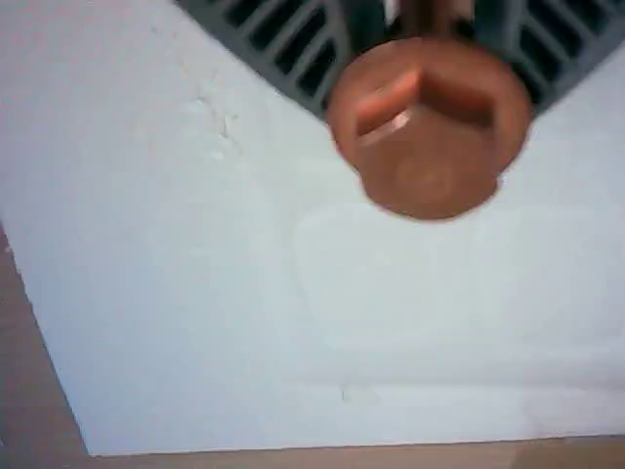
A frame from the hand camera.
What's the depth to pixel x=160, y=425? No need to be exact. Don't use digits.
Twenty-three centimetres.
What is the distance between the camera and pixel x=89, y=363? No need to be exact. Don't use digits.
Twenty-three centimetres.
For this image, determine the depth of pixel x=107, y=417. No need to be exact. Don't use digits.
Twenty-three centimetres.
